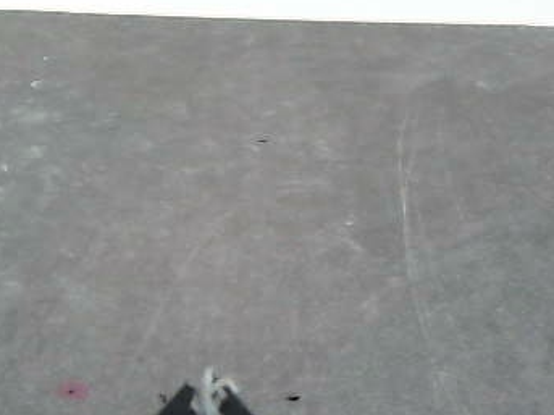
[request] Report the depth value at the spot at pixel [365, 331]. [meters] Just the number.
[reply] 0.333
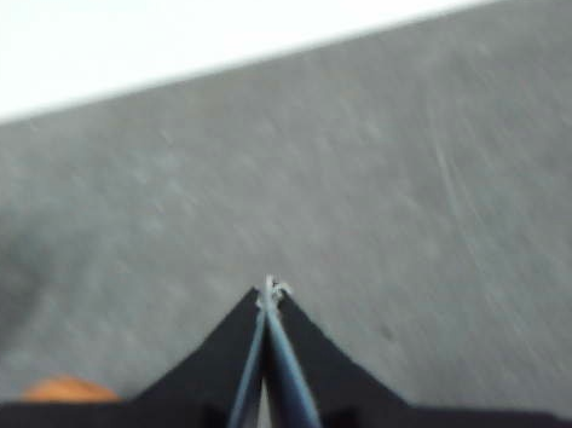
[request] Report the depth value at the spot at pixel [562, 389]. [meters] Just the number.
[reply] 0.258
